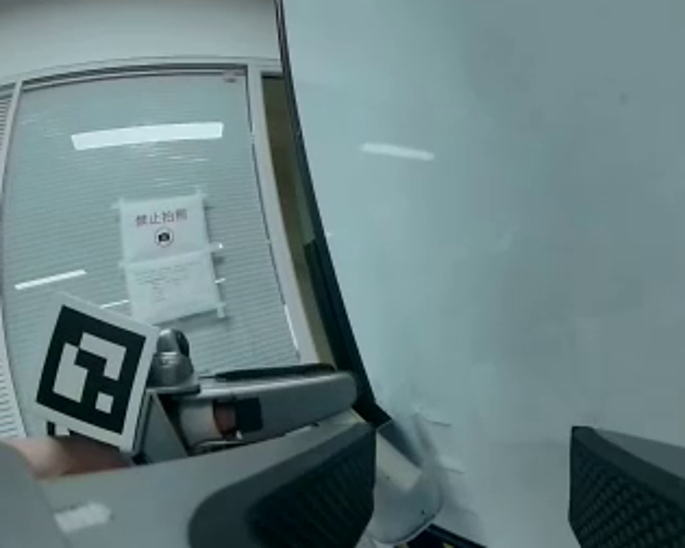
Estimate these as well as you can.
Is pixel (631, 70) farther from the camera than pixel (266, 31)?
Nope.

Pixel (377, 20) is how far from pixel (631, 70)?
19.4 centimeters.

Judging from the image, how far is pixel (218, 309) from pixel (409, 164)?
123.7 centimeters.

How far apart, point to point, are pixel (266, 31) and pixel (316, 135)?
177.2 centimeters.

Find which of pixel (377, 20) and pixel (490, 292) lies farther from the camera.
Pixel (377, 20).

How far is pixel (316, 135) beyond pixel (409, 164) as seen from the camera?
11.8 centimeters.

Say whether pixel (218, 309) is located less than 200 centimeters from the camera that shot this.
Yep.

